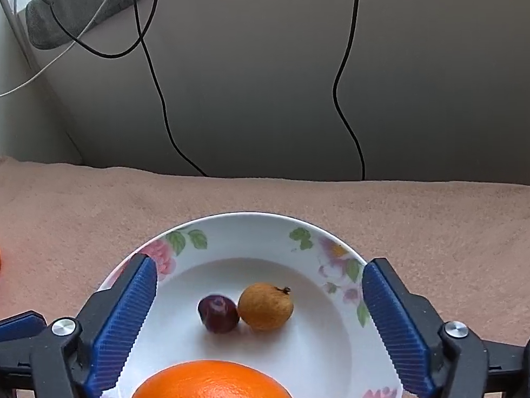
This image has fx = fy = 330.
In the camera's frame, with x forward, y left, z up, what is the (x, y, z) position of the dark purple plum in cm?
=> (17.4, 2.2, -7.7)
